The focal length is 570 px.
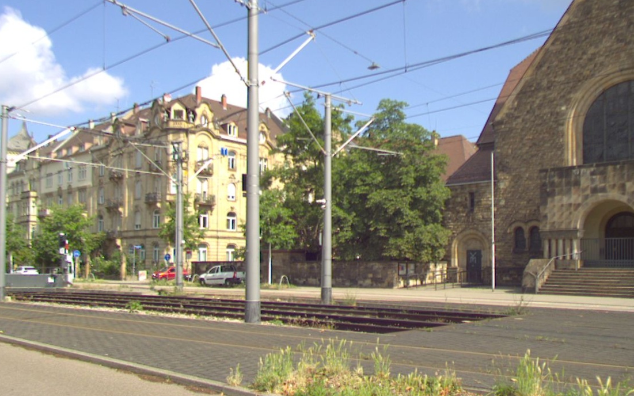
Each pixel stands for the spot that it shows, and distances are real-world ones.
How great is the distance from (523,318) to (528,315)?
109 cm

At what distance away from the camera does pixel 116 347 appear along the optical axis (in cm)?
896

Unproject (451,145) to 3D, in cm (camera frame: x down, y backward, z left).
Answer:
(-584, -6709, -1565)

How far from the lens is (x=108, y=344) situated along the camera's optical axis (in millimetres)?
9170

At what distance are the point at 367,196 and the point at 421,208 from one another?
12.5ft

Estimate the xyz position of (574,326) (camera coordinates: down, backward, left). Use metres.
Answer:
(2.63, -11.79, -5.45)

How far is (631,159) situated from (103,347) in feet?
93.8

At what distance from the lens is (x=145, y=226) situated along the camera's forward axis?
6659 cm

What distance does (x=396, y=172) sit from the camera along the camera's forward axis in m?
36.9

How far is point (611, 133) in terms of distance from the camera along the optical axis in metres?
34.3

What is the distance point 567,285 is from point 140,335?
979 inches

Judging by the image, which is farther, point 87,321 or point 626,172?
point 626,172

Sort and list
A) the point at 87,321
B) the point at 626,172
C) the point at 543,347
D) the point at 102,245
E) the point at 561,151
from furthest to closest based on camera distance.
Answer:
1. the point at 102,245
2. the point at 561,151
3. the point at 626,172
4. the point at 87,321
5. the point at 543,347

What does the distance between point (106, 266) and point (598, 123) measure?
48543 mm

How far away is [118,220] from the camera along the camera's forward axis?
71066mm

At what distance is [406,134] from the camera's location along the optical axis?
3678cm

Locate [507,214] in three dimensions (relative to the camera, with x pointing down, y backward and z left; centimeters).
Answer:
(107, -3746, -1254)

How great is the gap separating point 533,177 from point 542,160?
1.17 m

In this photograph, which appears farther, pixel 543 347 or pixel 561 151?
pixel 561 151

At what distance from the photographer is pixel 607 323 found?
12503 millimetres

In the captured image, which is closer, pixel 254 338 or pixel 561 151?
pixel 254 338

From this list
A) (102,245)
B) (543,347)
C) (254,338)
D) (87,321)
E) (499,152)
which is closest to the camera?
(543,347)

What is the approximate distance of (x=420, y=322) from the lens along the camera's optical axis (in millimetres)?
14741
